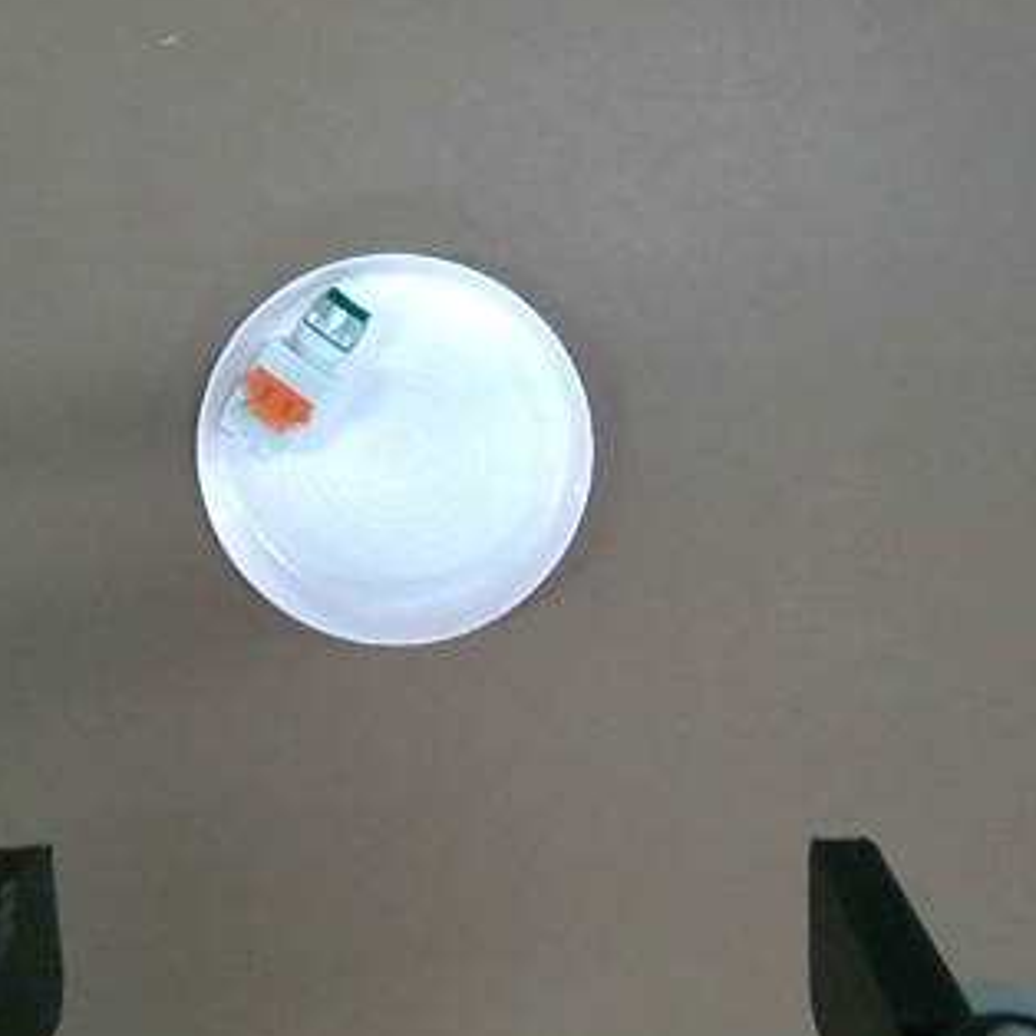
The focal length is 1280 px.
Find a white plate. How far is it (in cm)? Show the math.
Pixel: (420, 509)
Endpoints: (199, 448), (592, 448)
Size in pixels = 592 − 199 = 393 px
Real size ≈ 18.5 cm
Depth = focal length × real size / size in pixels = 1280 × 18.5 / 393 = 60.3 cm
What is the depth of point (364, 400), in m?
0.610
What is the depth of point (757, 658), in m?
0.635
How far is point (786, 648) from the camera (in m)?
0.635
